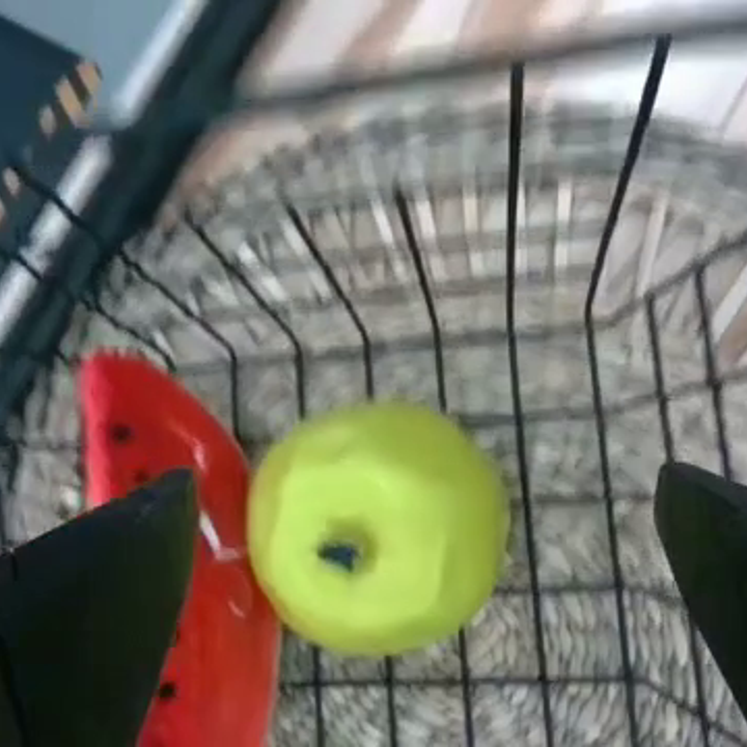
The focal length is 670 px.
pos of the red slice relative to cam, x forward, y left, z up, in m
(0.199, 0.062, -0.016)

